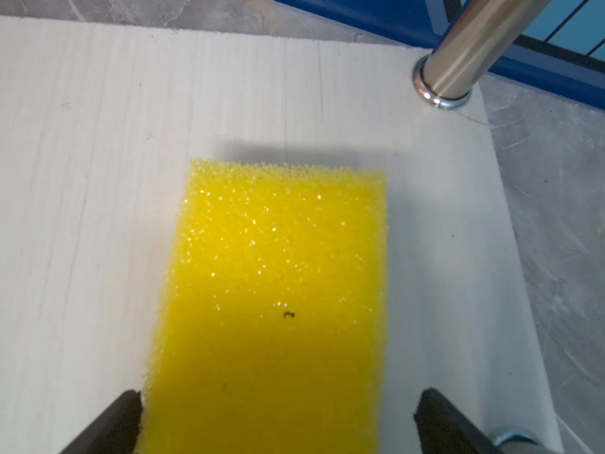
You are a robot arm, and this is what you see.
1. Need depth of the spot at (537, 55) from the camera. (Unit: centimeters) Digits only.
26.5
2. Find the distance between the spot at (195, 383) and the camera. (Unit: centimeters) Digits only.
7.9
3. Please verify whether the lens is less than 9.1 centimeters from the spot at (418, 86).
No.
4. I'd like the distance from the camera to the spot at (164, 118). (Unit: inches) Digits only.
5.1
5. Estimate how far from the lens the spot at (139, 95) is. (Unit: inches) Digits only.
5.2
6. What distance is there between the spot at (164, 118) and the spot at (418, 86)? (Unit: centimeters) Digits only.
12.0
